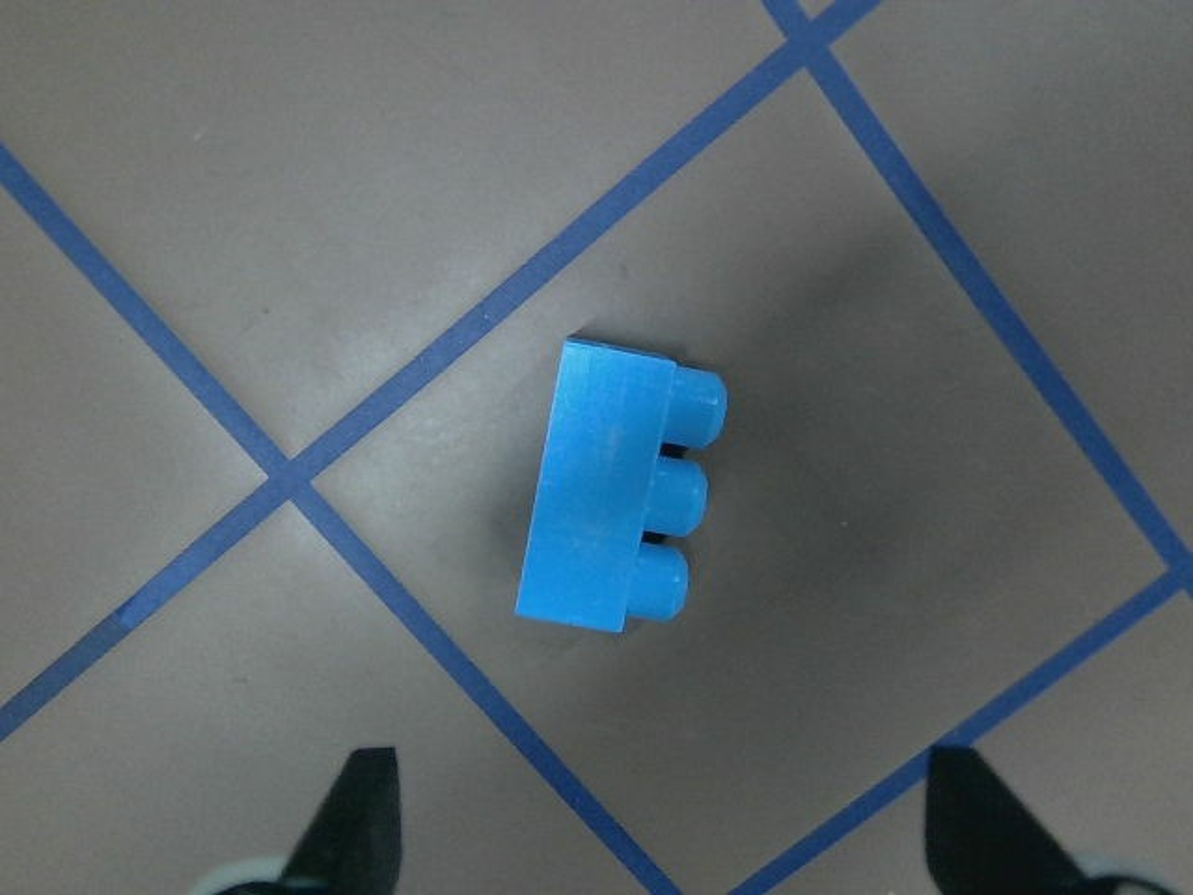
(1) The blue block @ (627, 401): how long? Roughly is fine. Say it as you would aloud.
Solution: four inches
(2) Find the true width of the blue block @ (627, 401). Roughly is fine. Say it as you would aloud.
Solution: two inches
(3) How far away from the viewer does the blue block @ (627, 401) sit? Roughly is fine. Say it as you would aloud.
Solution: eleven inches
